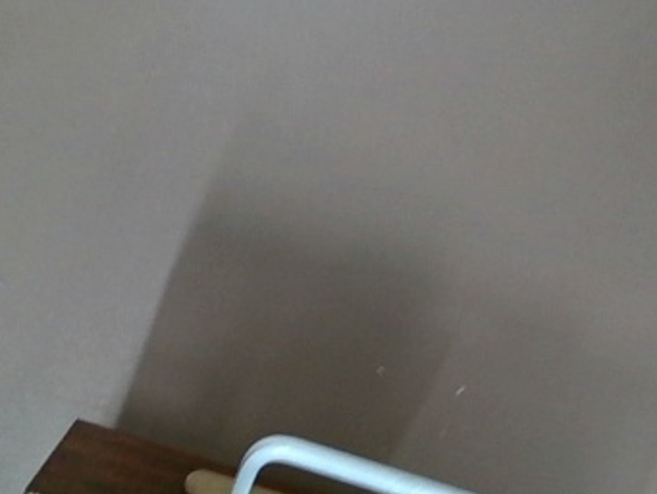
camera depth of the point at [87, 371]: 0.48 meters
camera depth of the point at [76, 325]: 0.47 meters
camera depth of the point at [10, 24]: 0.43 meters
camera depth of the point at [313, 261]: 0.46 meters
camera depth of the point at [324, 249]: 0.46 meters
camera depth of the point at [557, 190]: 0.46 meters
